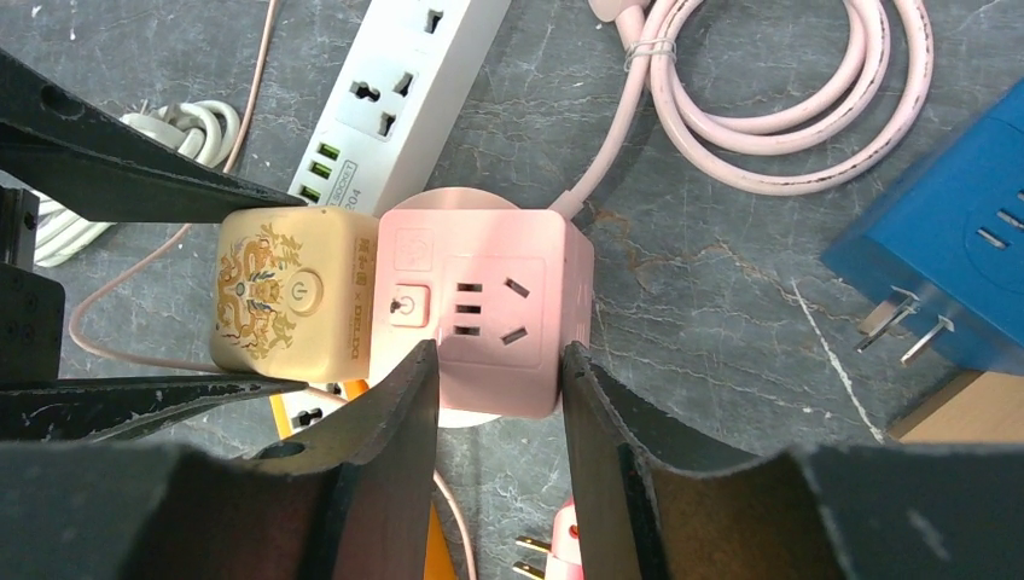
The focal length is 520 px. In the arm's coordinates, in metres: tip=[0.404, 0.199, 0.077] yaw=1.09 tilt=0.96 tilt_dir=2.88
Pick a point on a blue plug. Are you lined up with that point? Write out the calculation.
Blue plug: at (926, 254)
Where the gripper would land, going straight down: (503, 350)
Error right in the picture: about 0.113 m
Error up in the picture: about 0.027 m
Picture right, in the arm's axes = (cos(yaw), sin(yaw)) = (cos(1.09), sin(1.09)) = (0.462, 0.887)
Picture up, in the arm's axes = (-sin(yaw), cos(yaw)) = (-0.887, 0.462)
Move = error right * picture right + error up * picture up = 0.113 * (0.462, 0.887) + 0.027 * (-0.887, 0.462) = (0.028, 0.113) m
New position = tip + move = (0.404, 0.199) + (0.028, 0.113) = (0.432, 0.312) m
Distance to move = sqrt(0.028^2 + 0.113^2) = 0.116 m
Lined up (within 0.02 m)? 0.116 >= 0.02, so no
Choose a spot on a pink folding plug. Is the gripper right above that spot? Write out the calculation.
Pink folding plug: at (484, 271)
Where the gripper would land, going straight down: (503, 350)
Error right in the picture: about -0.004 m
Error up in the picture: about 0.023 m
Picture right, in the arm's axes = (cos(yaw), sin(yaw)) = (cos(1.09), sin(1.09)) = (0.462, 0.887)
Picture up, in the arm's axes = (-sin(yaw), cos(yaw)) = (-0.887, 0.462)
Move = error right * picture right + error up * picture up = -0.004 * (0.462, 0.887) + 0.023 * (-0.887, 0.462) = (-0.022, 0.007) m
New position = tip + move = (0.404, 0.199) + (-0.022, 0.007) = (0.382, 0.206) m
Distance to move = sqrt((-0.022)^2 + 0.007^2) = 0.023 m
Lined up (within 0.02 m)? 0.023 >= 0.02, so no
